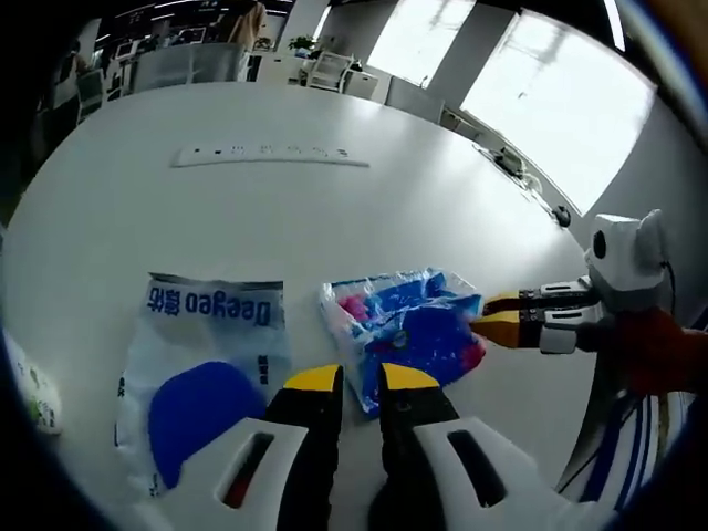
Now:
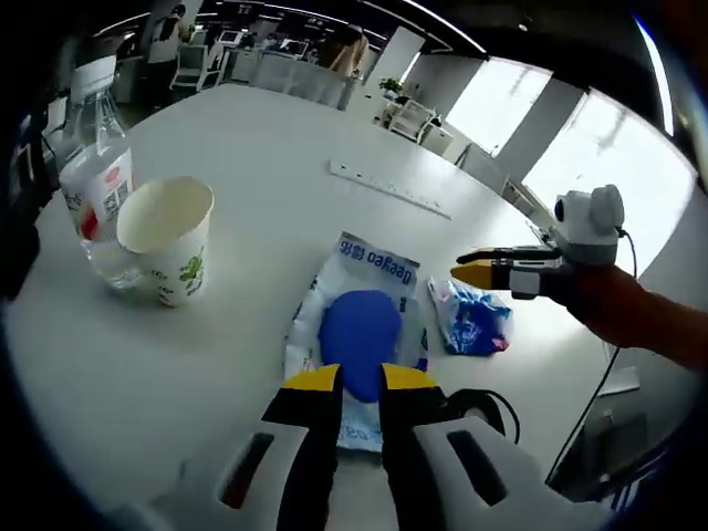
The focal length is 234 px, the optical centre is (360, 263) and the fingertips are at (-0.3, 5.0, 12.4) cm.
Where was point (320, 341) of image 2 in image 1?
[154, 458]
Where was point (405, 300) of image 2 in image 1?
[266, 361]
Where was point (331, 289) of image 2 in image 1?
[147, 381]
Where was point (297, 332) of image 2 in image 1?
[128, 457]
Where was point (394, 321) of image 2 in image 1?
[253, 400]
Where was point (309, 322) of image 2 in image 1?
[134, 441]
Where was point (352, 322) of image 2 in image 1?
[185, 422]
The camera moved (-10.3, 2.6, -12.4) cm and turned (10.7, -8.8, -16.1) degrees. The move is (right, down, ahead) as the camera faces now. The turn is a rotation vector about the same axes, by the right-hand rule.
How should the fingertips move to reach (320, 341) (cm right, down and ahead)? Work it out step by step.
Match in image 1: (154, 458)
Lens distortion: too large to triangulate
Estimated depth ≈ 17.7 cm
Right of the camera ≈ -3.2 cm
Down from the camera ≈ 6.2 cm
Offset = (right, down, depth) − fingertips = (-3.2, 6.2, 17.7) − (-0.3, 5.0, 12.4) = (-2.9, 1.2, 5.3) cm
Would closing now pinch that exact spot? no
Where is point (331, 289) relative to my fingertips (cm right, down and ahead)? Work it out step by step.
Match in image 1: (147, 381)
Lens distortion: too large to triangulate
Estimated depth ≈ 21.3 cm
Right of the camera = (x − centre x) × depth / focal length = (331 − 360) × 21.3 / 234 = -2.6 cm
Down from the camera = (y − centre y) × depth / focal length = (289 − 263) × 21.3 / 234 = 2.4 cm
Offset = (right, down, depth) − fingertips = (-2.6, 2.4, 21.3) − (-0.3, 5.0, 12.4) = (-2.3, -2.6, 8.9) cm
Would closing now pinch that exact spot? no
